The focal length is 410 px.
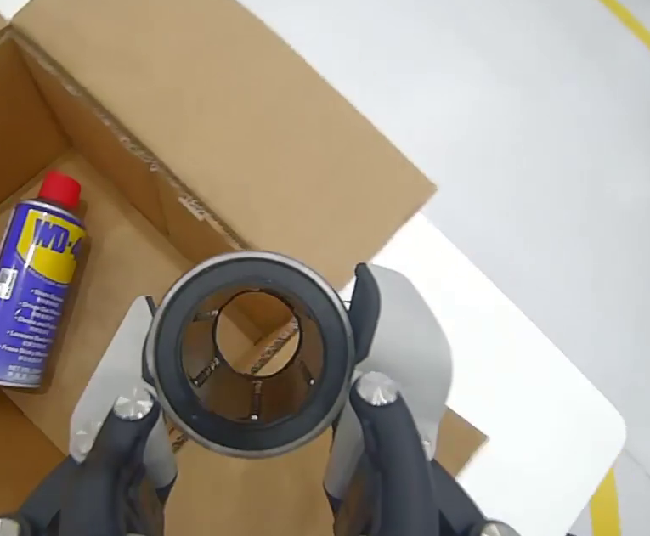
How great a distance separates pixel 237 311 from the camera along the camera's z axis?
0.392 metres

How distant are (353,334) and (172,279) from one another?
336mm

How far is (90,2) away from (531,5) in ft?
6.214

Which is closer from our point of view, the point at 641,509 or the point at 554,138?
the point at 641,509

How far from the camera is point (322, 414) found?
96mm

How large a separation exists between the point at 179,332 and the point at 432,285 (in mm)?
419

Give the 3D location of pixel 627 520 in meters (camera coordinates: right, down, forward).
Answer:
(0.911, 0.750, 1.211)

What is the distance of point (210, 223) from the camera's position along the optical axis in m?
0.271

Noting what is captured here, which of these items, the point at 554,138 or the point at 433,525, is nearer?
the point at 433,525

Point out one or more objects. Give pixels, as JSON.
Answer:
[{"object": "hollow metal cylinder", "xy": [251, 353]}]

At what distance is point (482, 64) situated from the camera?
152.3 centimetres

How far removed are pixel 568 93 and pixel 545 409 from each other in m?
1.510

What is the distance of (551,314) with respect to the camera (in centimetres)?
132.3

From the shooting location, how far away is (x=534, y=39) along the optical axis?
64.28 inches

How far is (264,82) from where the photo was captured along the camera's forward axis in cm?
28.2

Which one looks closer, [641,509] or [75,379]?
[75,379]

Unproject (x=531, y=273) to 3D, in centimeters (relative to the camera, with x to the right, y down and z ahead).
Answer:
(63.1, 1.9, 134.4)

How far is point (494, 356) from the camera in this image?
48.3 cm
